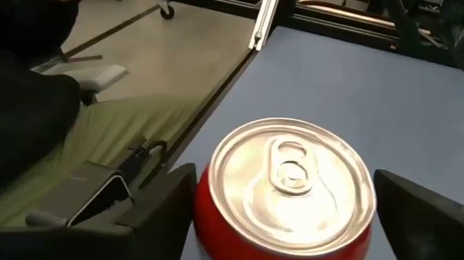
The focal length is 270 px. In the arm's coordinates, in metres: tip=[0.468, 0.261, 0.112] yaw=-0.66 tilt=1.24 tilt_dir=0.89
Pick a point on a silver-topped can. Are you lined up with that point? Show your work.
Silver-topped can: at (285, 205)
Spot straight below the gripper: (290, 180)
Gap right in the picture ≈ -0.006 m
Gap up in the picture ≈ -0.023 m
Picture right, in the arm's axes = (cos(yaw), sin(yaw)) = (cos(-0.66), sin(-0.66)) = (0.790, -0.613)
Picture up, in the arm's axes = (-sin(yaw), cos(yaw)) = (0.613, 0.790)
Move = gap right × picture right + gap up × picture up = -0.006 × (0.790, -0.613) + (-0.023) × (0.613, 0.790) = (-0.019, -0.014) m
Goal = tip + move = (0.468, 0.261) + (-0.019, -0.014) = (0.449, 0.247) m
Distance to move = √((-0.019)² + (-0.014)²) = 0.024 m
Lined up (within 0.02 m)? 0.024 ≥ 0.02, so no
